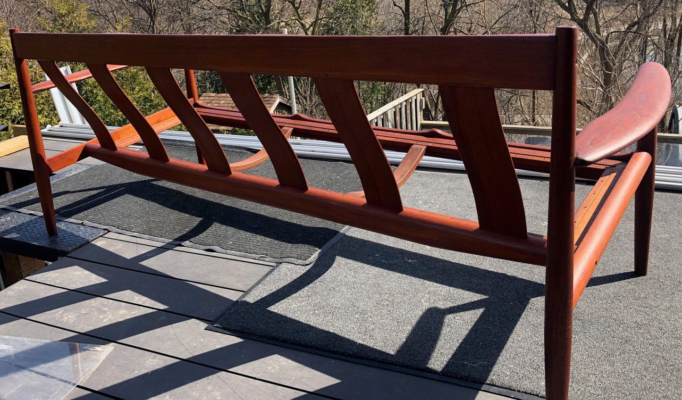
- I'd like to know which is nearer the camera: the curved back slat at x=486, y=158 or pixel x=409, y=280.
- The curved back slat at x=486, y=158
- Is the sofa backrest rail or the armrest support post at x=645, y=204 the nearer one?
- The sofa backrest rail
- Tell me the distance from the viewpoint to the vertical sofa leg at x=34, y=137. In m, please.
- ~3.19 meters
